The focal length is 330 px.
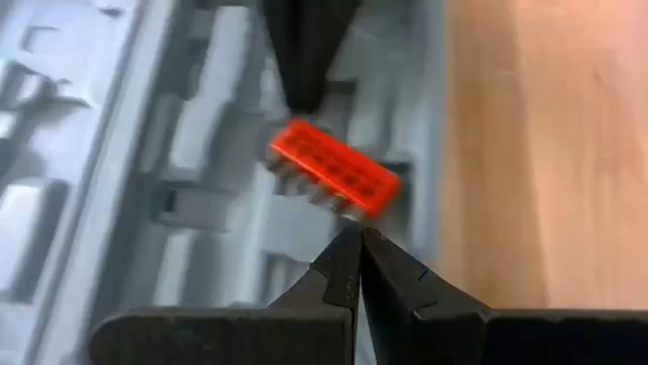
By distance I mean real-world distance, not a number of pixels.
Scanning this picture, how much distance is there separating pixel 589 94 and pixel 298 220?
136 millimetres

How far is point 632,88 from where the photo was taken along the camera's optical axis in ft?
0.456

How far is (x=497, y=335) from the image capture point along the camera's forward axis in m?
0.035

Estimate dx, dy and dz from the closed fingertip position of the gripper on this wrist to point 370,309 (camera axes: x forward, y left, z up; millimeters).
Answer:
(-21, -2, -14)

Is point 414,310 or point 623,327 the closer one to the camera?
point 623,327

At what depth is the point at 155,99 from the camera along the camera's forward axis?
0.128 metres

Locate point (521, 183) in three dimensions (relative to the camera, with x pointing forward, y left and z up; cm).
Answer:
(13.0, -7.8, 0.1)

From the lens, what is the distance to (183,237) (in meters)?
0.115

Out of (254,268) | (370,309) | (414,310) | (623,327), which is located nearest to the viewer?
(623,327)

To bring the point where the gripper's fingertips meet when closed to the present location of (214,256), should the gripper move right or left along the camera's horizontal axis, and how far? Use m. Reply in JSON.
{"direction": "left", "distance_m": 0.050}

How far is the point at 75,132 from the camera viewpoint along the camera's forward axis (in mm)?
126

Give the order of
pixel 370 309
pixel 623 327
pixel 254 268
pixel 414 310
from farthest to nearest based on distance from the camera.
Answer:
1. pixel 254 268
2. pixel 370 309
3. pixel 414 310
4. pixel 623 327

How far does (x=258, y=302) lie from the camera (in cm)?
10.9

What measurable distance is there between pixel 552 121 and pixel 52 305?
0.200m

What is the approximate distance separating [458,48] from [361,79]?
2.08 inches

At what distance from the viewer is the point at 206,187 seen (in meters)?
0.122

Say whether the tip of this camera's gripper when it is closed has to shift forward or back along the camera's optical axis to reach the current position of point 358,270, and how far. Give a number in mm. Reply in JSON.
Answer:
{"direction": "back", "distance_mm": 29}

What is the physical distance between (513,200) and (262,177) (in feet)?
0.322

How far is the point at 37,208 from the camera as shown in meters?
0.114

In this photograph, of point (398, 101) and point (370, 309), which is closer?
point (370, 309)

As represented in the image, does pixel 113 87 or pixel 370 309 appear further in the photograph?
pixel 113 87

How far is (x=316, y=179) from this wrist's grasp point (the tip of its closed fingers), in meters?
0.026

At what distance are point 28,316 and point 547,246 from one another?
0.182 meters

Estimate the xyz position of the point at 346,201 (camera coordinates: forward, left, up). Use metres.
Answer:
(0.112, -0.007, -0.005)

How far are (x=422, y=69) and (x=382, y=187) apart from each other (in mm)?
57

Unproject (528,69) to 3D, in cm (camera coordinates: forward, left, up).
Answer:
(14.5, -9.0, 5.2)

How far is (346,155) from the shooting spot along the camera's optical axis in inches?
4.50
